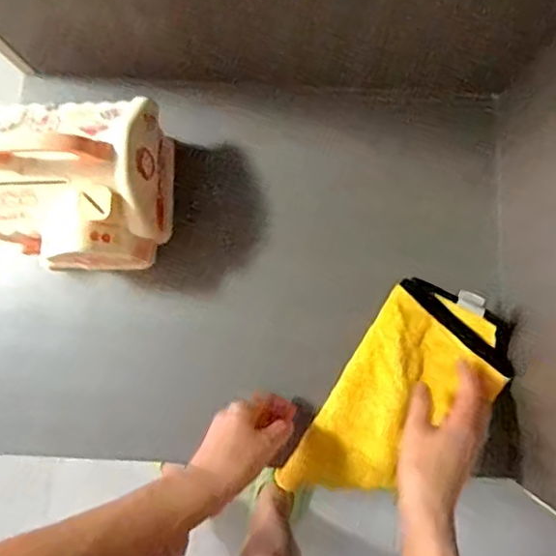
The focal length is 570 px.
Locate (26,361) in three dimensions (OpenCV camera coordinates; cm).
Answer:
(-26.8, 8.4, 64.6)

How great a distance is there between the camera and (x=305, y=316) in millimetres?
727

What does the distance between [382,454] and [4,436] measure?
39.2 cm

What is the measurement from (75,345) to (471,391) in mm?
422

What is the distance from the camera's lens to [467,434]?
20.78 inches

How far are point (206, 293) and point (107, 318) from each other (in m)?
0.114

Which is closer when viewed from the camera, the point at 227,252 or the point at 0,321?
the point at 0,321

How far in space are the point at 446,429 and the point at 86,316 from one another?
15.71 inches

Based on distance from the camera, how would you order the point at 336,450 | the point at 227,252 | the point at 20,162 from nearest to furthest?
the point at 20,162 < the point at 336,450 < the point at 227,252

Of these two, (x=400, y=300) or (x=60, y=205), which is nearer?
(x=60, y=205)

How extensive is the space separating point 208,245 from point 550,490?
16.85 inches

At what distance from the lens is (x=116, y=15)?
61.8cm

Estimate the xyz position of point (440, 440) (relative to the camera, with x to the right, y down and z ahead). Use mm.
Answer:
(143, 139, 523)

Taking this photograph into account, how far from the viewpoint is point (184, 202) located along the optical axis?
0.671 m

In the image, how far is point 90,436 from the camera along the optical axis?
2.216 ft

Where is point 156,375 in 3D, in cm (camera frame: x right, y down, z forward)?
(-14.0, 10.8, 69.4)

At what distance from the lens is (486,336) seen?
625 mm

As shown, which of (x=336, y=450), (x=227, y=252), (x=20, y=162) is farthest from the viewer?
(x=227, y=252)

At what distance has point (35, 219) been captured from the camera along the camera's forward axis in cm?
54.5

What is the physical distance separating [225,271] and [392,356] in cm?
22.4

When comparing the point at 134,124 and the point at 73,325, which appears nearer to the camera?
the point at 134,124

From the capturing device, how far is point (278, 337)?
0.724 m

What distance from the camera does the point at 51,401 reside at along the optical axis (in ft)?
2.164
